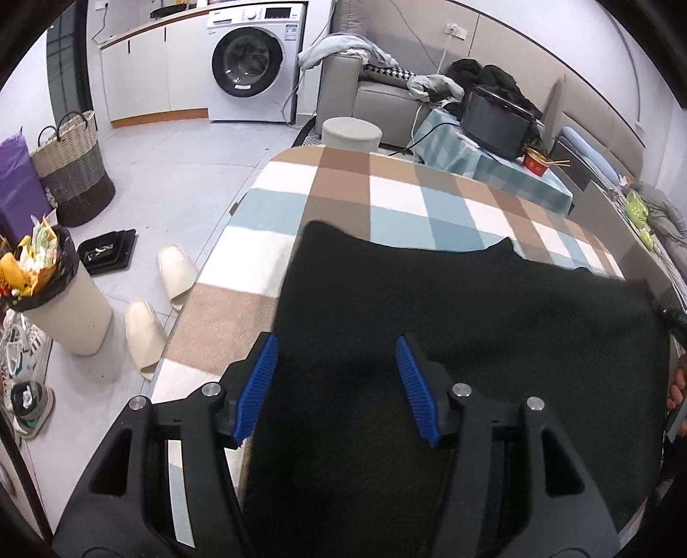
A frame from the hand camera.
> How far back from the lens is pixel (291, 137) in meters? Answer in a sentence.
Pixel (291, 137) sits about 1.534 m away.
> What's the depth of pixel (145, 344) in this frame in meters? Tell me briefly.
Approximately 0.568 m.
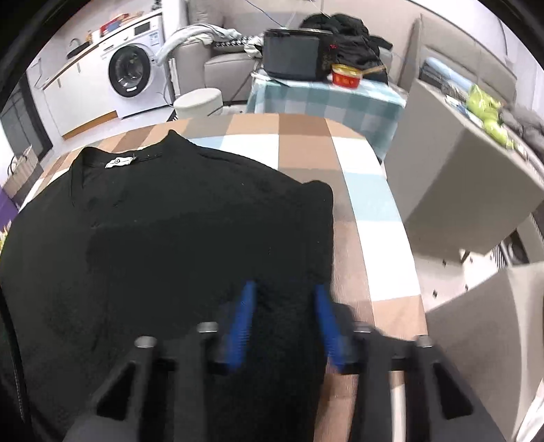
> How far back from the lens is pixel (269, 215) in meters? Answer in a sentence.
Pixel (269, 215) sits about 0.167 m away.
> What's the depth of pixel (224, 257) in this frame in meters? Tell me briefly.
Approximately 0.147 m.
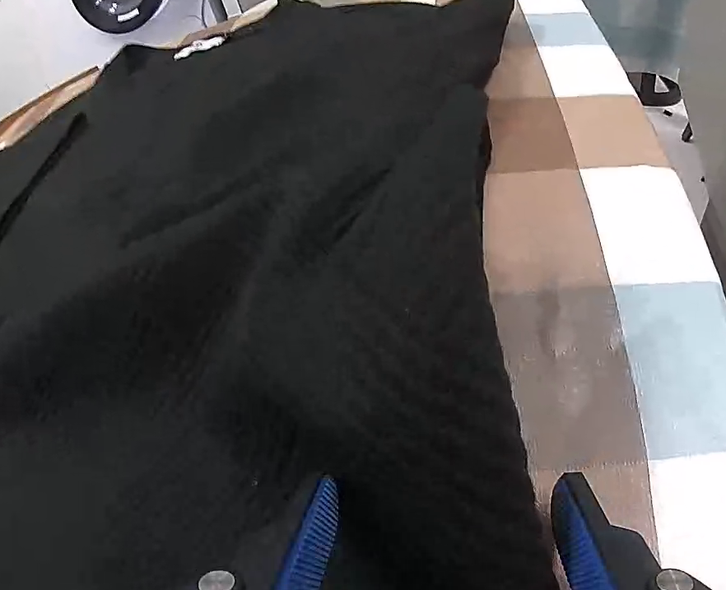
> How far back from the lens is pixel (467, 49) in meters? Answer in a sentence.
Pixel (467, 49) sits about 0.275 m away.
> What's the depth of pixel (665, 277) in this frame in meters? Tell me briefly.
Approximately 0.171 m.
